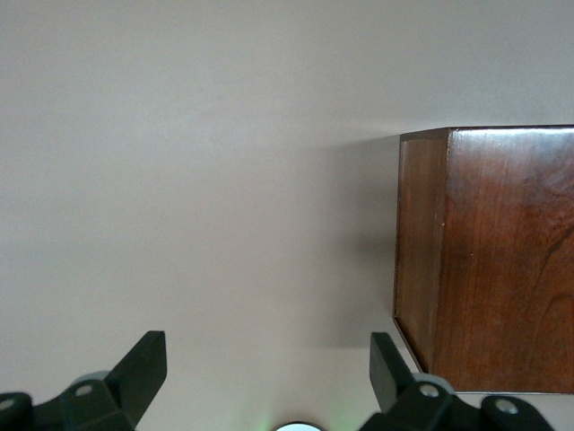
[request] From the camera's point of view, is the spot at pixel (169, 359) or the spot at pixel (266, 128) farther away?
[reply] The spot at pixel (169, 359).
[request] Depth estimate for the spot at pixel (289, 285), please. Measure in cm.
[reply] 66.3 cm.
[request] depth from camera for the spot at pixel (322, 97)
Measure in cm.
[reply] 59.5 cm.
[request] Would you say the spot at pixel (29, 87) lies more than 30 cm from where the camera is? True or false?
[reply] True.
[request] Calculate the distance from the spot at pixel (289, 285) to the spot at pixel (329, 73). Measure in cm.
[reply] 38.8 cm.
[request] How much distance separates the camera from the spot at pixel (39, 112)? Measure in cm.
[reply] 62.1 cm.
